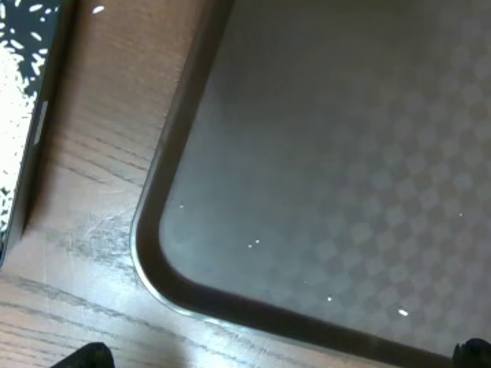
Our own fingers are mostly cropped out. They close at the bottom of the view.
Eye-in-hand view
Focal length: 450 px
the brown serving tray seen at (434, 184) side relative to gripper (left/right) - right
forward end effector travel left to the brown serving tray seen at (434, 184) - 19.5 cm
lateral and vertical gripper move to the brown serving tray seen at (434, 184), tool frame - right 9.6 cm; down 4.2 cm
